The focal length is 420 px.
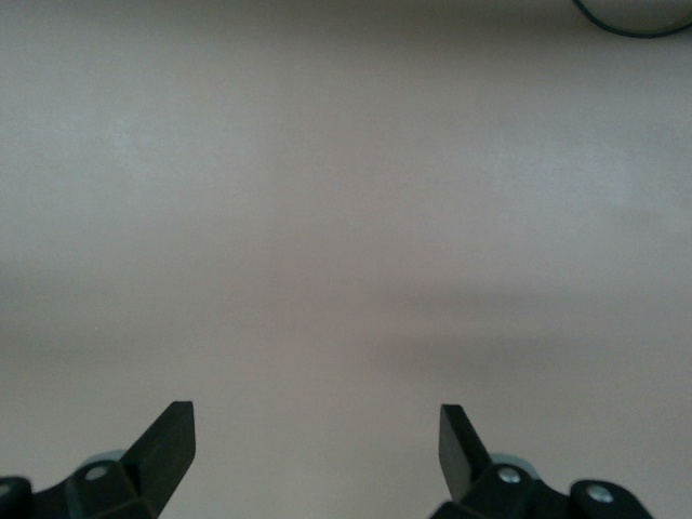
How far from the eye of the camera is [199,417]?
57.7 centimetres

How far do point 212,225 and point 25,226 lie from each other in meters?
0.234

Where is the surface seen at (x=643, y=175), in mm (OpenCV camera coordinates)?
(406, -118, 570)

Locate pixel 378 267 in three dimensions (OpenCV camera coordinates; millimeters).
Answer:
(41, 9, 564)

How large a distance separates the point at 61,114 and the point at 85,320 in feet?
0.859

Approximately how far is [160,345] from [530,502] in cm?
55.1

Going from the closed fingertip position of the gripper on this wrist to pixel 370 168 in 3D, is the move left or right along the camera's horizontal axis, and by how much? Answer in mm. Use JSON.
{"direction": "right", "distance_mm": 39}

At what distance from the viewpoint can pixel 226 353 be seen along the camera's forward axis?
22.30 inches

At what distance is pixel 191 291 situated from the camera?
551mm

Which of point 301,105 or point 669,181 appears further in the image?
point 669,181

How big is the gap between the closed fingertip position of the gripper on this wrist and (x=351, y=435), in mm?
473

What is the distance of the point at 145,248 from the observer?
539 mm

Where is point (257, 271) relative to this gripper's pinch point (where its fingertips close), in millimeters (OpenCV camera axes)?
(-109, -46, 389)

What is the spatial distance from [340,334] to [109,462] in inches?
18.40

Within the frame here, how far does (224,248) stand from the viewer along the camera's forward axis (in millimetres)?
546

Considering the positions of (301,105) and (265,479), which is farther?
(265,479)

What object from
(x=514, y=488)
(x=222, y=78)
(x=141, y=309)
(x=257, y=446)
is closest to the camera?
(x=514, y=488)

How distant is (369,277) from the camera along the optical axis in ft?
1.852

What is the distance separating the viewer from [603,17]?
53.6 cm

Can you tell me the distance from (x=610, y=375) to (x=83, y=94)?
808 millimetres

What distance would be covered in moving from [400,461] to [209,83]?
1.891 ft

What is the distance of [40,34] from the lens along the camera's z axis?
49.4cm

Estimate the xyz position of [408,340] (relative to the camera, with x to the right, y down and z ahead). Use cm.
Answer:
(8.2, 10.9, 58.1)

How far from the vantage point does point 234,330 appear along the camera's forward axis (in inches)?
22.15

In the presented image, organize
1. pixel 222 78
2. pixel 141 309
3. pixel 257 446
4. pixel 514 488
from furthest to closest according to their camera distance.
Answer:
pixel 257 446, pixel 141 309, pixel 222 78, pixel 514 488

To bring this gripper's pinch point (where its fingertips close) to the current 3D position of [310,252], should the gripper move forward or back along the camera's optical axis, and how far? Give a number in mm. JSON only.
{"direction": "forward", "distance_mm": 391}

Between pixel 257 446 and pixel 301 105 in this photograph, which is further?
pixel 257 446
